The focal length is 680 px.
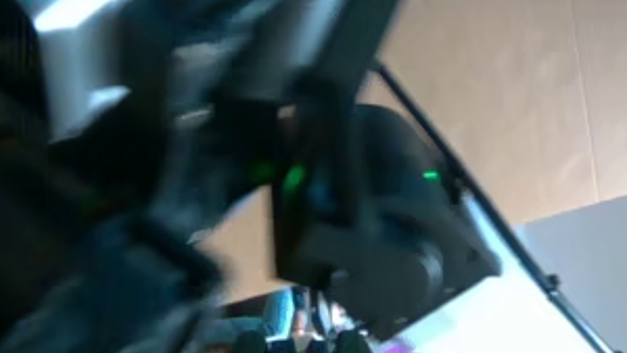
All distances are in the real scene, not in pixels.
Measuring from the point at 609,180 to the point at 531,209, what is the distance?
11.7 centimetres

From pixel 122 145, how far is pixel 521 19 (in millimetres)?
815

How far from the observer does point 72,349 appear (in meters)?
0.133

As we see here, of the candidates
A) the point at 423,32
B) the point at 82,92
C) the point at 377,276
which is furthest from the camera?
the point at 423,32

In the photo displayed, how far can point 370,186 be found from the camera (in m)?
0.246

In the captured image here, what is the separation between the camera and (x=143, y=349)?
14.5 centimetres

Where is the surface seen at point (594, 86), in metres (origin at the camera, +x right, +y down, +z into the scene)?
(0.381, -0.123, 0.921)

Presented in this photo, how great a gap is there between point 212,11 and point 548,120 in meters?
0.877

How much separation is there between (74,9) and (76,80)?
0.055 feet

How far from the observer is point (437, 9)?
2.852 ft

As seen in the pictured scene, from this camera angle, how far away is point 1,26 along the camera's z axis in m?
0.118

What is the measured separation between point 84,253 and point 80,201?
15 mm

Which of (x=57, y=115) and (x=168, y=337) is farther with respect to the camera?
(x=168, y=337)

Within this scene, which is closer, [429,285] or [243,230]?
[429,285]

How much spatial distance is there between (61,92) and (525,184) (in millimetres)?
920

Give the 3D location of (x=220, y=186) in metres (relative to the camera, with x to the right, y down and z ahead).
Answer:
(-0.031, 0.003, 0.227)

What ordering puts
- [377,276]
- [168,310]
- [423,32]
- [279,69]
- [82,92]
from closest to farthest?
[82,92] → [168,310] → [279,69] → [377,276] → [423,32]

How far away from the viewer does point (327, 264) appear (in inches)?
9.39

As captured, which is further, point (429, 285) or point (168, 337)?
point (429, 285)

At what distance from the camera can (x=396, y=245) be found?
0.240 meters

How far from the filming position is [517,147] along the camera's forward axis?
3.124 feet

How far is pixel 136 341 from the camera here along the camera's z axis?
14.1cm

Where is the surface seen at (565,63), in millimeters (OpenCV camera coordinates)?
(337, -152, 906)
